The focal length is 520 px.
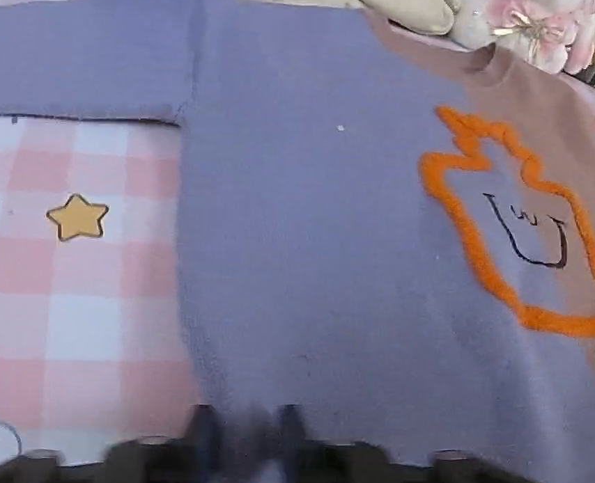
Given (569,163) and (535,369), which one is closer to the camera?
(535,369)

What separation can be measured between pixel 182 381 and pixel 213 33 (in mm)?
205

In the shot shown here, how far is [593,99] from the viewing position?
1.799 feet

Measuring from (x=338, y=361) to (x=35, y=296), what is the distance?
11.1 centimetres

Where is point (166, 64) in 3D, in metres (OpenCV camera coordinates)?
(-0.068, -0.097, 0.263)

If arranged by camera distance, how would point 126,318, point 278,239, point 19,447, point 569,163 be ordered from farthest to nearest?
point 569,163 → point 278,239 → point 126,318 → point 19,447

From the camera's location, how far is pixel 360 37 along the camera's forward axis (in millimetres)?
336

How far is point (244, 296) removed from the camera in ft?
0.59

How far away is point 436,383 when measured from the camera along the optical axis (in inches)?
7.00

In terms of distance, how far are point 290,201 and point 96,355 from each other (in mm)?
99

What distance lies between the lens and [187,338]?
6.80 inches

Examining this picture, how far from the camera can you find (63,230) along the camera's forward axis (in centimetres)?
19.4

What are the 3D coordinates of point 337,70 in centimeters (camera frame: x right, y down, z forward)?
(2.5, -10.1, 29.4)

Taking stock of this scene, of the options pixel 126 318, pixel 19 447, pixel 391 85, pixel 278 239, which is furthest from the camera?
pixel 391 85

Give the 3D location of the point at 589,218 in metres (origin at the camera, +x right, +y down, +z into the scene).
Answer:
(0.192, -0.019, 0.304)

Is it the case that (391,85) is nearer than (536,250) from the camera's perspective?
No

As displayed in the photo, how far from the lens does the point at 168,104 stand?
0.805 feet

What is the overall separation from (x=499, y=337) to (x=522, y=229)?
9.8 cm

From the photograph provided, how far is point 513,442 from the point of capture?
6.67 inches

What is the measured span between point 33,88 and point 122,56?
5.3 centimetres

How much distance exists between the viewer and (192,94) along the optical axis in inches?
9.88

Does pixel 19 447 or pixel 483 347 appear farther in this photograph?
pixel 483 347

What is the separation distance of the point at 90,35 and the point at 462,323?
0.25 meters
